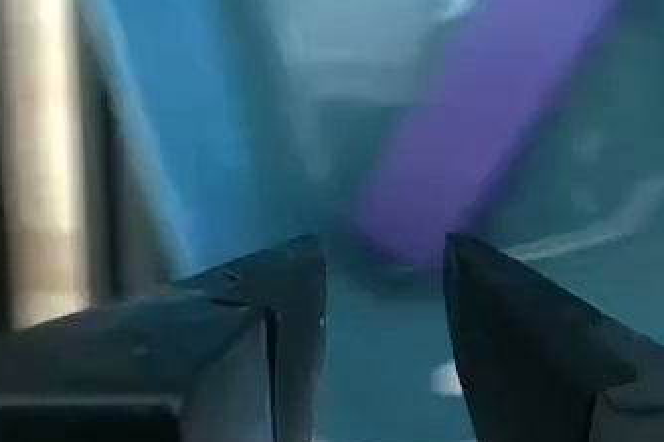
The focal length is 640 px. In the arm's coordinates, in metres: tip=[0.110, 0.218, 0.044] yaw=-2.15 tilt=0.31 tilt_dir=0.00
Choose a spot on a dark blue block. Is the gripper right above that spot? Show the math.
Dark blue block: pixel (481, 105)
Spot straight below the gripper: (398, 221)
Offset right in the picture: about 0.017 m
Offset up in the picture: about 0.027 m
Picture right, in the arm's axes = (cos(yaw), sin(yaw)) = (cos(-2.15), sin(-2.15)) = (-0.547, -0.837)
Picture up, in the arm's axes = (-sin(yaw), cos(yaw)) = (0.837, -0.547)
Move = offset right * picture right + offset up * picture up = 0.017 * (-0.547, -0.837) + 0.027 * (0.837, -0.547) = (0.013, -0.029) m
Target = tip + move = (0.110, 0.218) + (0.013, -0.029) = (0.123, 0.189) m
Distance to move = sqrt(0.013^2 + (-0.029)^2) = 0.032 m
Lined up (within 0.02 m)? 0.032 >= 0.02, so no
